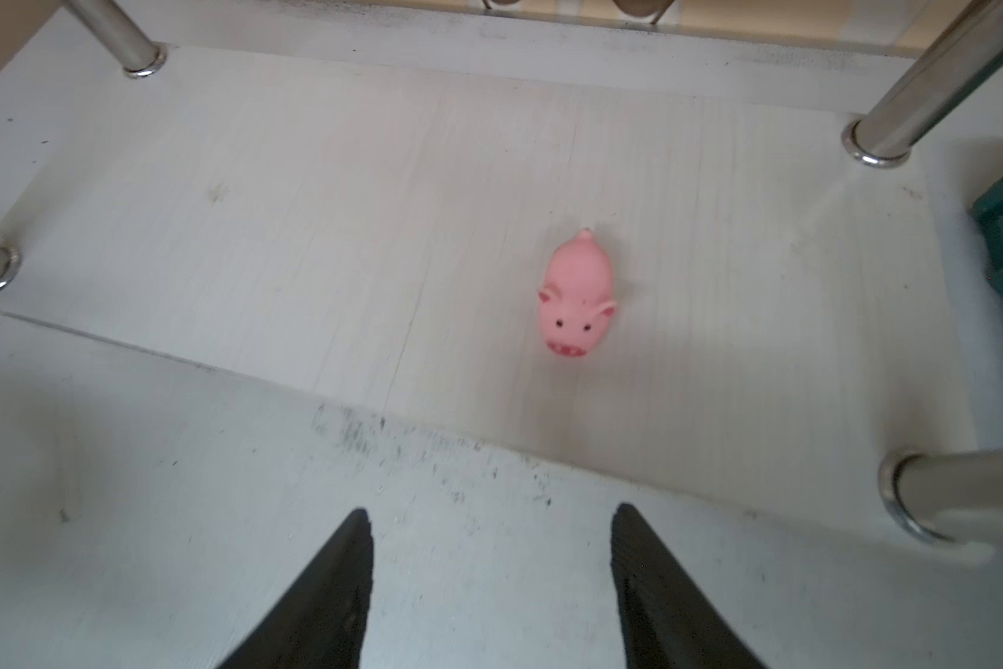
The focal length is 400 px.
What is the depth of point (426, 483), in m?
0.23
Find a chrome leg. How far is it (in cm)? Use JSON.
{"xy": [886, 130], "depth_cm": 19.3}
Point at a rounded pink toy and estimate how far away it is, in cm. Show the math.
Position in the image: (576, 294)
Opposite edges: (538, 295), (612, 292)
Size in the image = √((612 − 538)² + (295 − 292)²) = 74 px
True size ≈ 3.1 cm
Depth = focal length × true size / size in the image = 400 × 3.1 / 74 = 16.8 cm
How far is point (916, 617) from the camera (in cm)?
19.0
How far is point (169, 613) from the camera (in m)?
0.22
